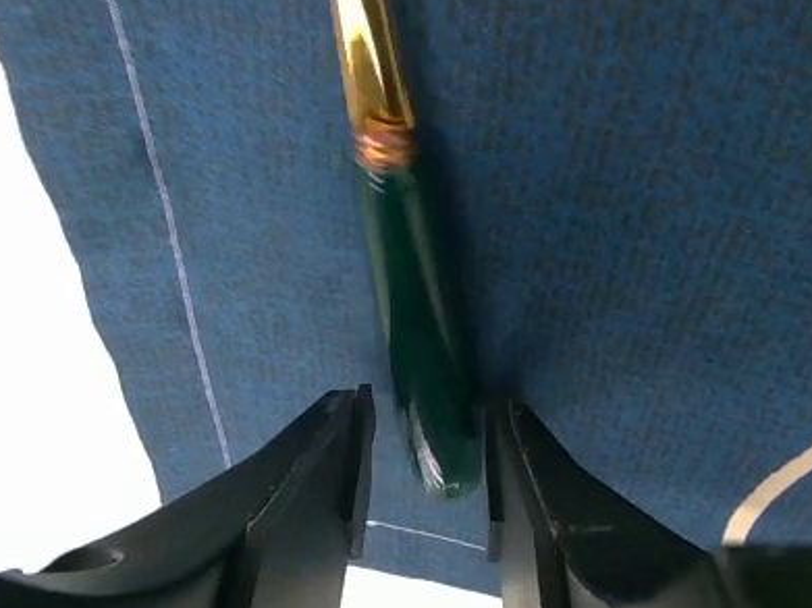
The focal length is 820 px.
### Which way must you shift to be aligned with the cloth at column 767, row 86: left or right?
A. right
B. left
A. right

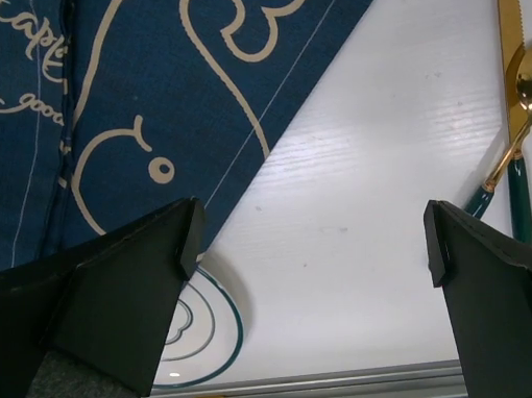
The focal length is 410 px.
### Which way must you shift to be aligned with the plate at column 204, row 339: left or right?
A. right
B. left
B. left

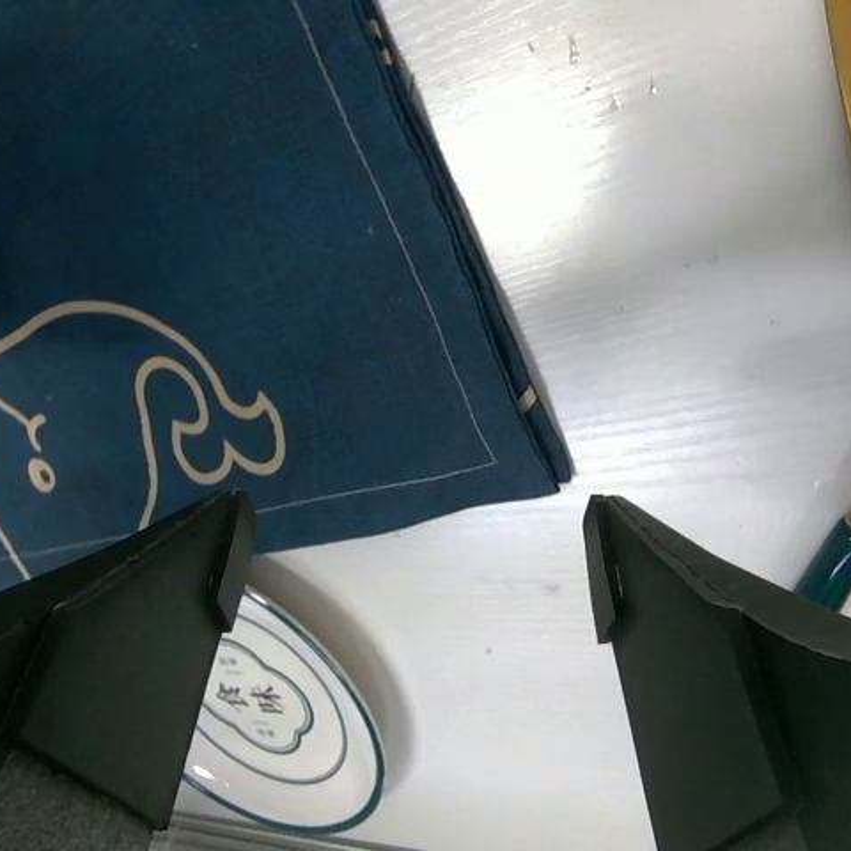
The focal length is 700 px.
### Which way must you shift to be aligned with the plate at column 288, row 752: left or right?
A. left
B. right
A. left

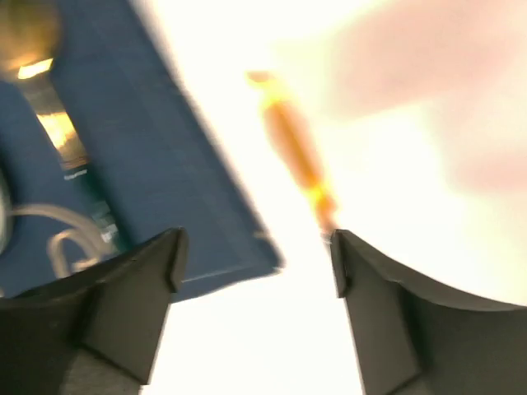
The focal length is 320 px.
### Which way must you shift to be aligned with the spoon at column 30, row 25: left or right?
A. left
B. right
A. left

